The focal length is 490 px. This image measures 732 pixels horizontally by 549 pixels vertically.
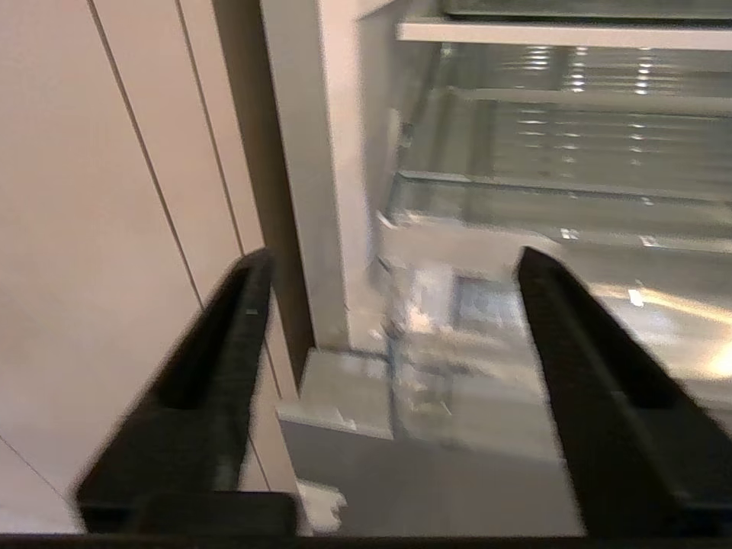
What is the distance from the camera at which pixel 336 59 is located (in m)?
0.230

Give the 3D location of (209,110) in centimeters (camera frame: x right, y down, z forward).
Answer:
(-9.0, -9.5, 28.4)

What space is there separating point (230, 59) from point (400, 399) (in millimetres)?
227

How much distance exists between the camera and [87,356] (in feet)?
1.681

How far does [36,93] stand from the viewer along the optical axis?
11.89 inches

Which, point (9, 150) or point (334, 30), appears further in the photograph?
point (9, 150)

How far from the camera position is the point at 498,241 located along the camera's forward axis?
0.303 metres

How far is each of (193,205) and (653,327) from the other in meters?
0.307

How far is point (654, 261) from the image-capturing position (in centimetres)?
29.4

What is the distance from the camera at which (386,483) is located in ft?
1.137

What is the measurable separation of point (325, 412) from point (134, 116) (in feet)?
0.720

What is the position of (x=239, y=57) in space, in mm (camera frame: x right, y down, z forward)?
(-69, -119, 270)

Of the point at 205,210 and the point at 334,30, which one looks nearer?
the point at 334,30

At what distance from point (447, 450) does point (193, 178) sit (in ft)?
0.773

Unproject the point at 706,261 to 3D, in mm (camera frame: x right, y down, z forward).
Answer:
(198, -8, 289)

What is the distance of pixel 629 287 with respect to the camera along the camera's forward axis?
30.1 centimetres

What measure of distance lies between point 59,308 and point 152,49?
0.309 metres

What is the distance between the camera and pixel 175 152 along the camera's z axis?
31.0cm

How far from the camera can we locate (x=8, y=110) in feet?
1.039

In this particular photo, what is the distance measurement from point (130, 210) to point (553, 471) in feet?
1.086
